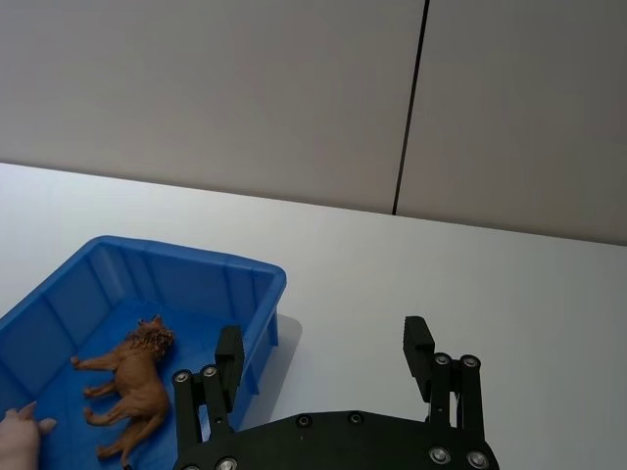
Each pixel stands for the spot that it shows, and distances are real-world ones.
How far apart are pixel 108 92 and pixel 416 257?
1.402ft

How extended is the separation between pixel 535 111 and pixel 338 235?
240mm

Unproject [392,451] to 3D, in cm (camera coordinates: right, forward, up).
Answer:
(2.1, 10.1, -5.7)

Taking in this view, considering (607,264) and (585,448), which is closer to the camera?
(585,448)

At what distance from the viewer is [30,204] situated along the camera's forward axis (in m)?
0.493

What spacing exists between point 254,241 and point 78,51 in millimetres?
312

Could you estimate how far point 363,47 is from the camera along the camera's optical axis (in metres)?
0.388

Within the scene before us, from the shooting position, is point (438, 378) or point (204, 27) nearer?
point (438, 378)

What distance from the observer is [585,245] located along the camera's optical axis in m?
0.438

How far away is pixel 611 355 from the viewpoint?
32.5 centimetres

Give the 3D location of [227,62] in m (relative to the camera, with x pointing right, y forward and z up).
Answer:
(-0.093, 0.429, 0.194)

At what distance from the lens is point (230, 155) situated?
0.497 metres

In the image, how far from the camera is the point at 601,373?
0.312 meters

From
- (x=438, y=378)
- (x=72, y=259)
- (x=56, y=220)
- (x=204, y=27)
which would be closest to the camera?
(x=438, y=378)

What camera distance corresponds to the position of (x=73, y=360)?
282 mm

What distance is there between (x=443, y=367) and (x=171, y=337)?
237 mm

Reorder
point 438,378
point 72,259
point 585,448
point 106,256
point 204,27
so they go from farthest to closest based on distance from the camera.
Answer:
point 204,27, point 106,256, point 72,259, point 585,448, point 438,378

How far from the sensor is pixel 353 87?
41.4 centimetres

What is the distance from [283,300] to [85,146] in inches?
15.00

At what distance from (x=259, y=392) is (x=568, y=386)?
0.244 m

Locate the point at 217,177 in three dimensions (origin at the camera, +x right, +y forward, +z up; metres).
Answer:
(-0.128, 0.522, 0.078)

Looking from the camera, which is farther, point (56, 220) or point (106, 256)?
point (56, 220)

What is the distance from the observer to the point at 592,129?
0.381 m
